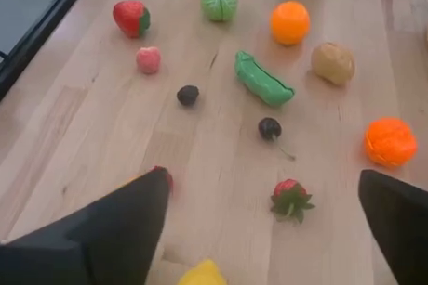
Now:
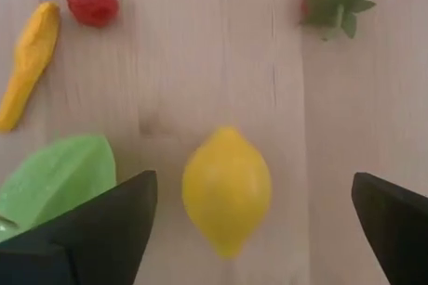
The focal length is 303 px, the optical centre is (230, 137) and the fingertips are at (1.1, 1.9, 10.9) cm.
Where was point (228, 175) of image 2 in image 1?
out of view
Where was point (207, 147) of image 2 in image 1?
[193, 270]
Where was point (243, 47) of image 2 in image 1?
[235, 218]
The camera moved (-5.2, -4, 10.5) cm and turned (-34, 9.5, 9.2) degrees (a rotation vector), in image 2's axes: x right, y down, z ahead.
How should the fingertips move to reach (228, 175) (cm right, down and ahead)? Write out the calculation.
In image 1: out of view, so can't triangulate
Estimated depth ≈ 13.1 cm
Right of the camera = (x - centre x) * depth / focal length = (228 - 230) * 13.1 / 303 = -0.1 cm
Down from the camera = (y - centre y) * depth / focal length = (175 - 137) * 13.1 / 303 = 1.6 cm
From the fingertips = (right, down, depth) - fingertips = (-0.1, 1.6, 13.1) - (1.1, 1.9, 10.9) = (-1.2, -0.3, 2.2) cm
Would closing now pinch that exact spot? no
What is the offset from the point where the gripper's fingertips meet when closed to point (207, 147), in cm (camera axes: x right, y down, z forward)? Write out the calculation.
In image 1: (193, 270)
Lens distortion: small
Corrected for the turn = (193, 270) rotated by (34, -9.5, -9.2) degrees = (151, 91)
Disparity in x = 151 - 207 = -56 px
Pixels from centre = 151 - 230 = -79 px
Depth = (focal length * move right - pixels from centre * move ahead) / disparity = (303 * (-5.2) - (-79) * 10.5) / (-56) = (-1575.6 - (-829.5)) / (-56) = -746.1 / (-56) = 13.3 cm
Right of the camera = (x - centre x) * depth / focal length = (207 - 230) * 13.3 / 303 = -1.0 cm
Down from the camera = (y - centre y) * depth / focal length = (147 - 137) * 13.3 / 303 = 0.4 cm
From the fingertips = (right, down, depth) - fingertips = (-1.0, 0.4, 13.3) - (1.1, 1.9, 10.9) = (-2.1, -1.5, 2.4) cm
Would closing now pinch that exact spot? no
